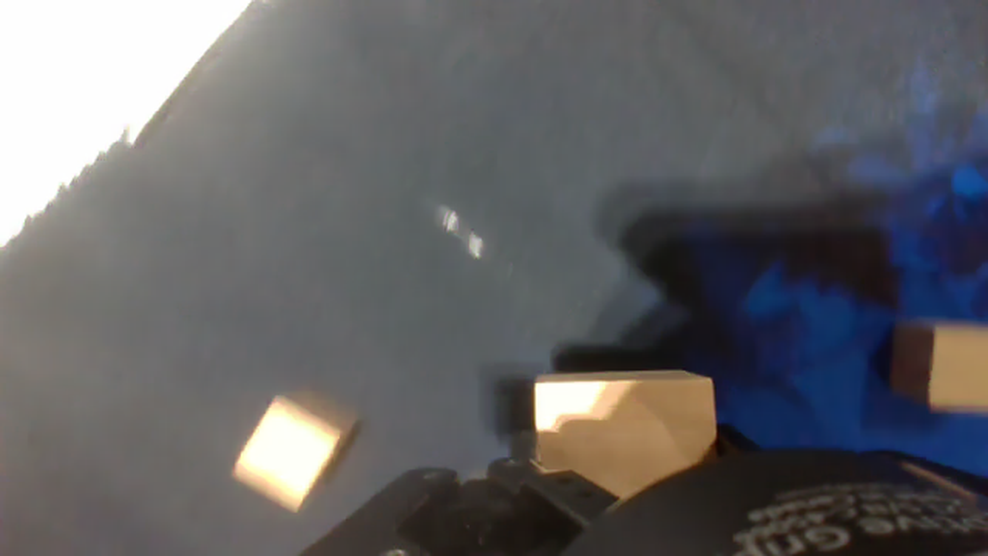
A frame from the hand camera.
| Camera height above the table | 340mm |
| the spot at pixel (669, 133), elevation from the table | 0mm |
